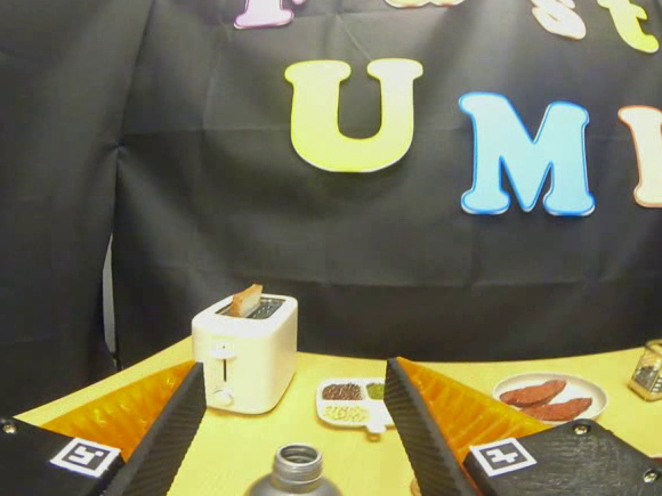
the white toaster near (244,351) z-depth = 441 millimeters
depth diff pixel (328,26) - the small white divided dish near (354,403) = 291 millimeters
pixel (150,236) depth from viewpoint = 835 millimeters
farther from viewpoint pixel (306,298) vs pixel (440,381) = Pixel (306,298)
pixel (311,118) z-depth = 791 millimeters
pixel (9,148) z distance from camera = 538 millimeters
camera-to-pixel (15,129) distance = 539 millimeters
